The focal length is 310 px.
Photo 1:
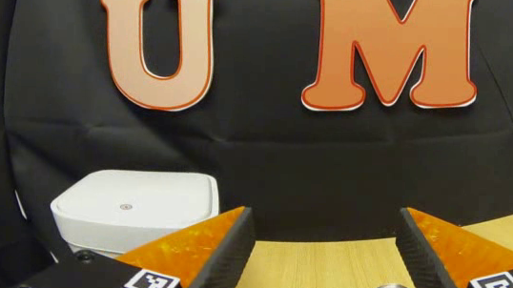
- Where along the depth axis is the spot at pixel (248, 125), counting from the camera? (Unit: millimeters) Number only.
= 616
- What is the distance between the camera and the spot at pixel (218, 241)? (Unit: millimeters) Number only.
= 132
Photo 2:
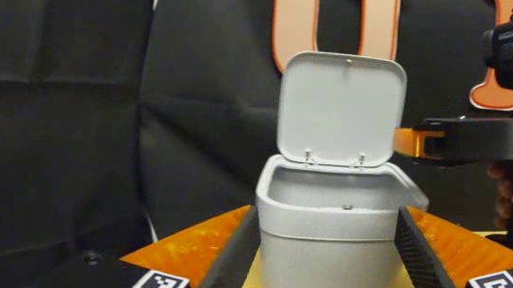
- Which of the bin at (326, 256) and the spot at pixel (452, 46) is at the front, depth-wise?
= bin at (326, 256)
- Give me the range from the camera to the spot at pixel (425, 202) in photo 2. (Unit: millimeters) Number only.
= 342
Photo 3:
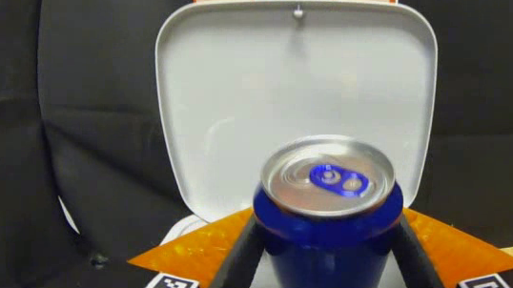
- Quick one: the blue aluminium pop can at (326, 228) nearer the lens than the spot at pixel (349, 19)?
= Yes.
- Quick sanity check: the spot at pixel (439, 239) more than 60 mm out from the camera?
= Yes.
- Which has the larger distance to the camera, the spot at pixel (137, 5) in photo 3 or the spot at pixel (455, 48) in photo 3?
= spot at pixel (137, 5) in photo 3
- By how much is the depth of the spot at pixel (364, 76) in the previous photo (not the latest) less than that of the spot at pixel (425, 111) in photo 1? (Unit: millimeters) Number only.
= 88
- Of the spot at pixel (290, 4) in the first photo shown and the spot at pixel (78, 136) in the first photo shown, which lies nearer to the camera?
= spot at pixel (290, 4) in the first photo shown
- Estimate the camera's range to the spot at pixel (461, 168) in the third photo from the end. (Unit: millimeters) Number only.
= 577
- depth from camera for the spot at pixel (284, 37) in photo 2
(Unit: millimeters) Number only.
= 653
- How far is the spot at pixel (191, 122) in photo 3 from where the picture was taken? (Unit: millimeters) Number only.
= 218
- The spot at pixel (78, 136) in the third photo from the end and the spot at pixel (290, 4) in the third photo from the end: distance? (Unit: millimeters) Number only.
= 637
